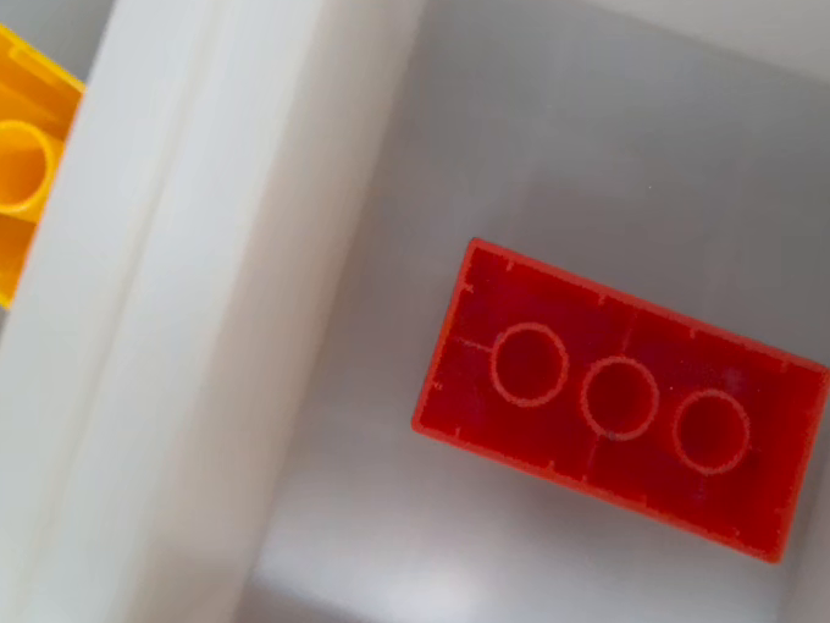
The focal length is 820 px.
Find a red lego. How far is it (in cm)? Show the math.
Position in the image: (595, 390)
Opposite edges: (442, 334), (805, 467)
Apparent size = sqrt((805 - 442)**2 + (467 - 334)**2) = 387 px
Physical size ~ 6.4 cm
Depth = focal length * physical size / apparent size = 820 * 6.4 / 387 = 13.6 cm
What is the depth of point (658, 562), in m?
0.16
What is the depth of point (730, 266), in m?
0.16
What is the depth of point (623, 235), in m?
0.16
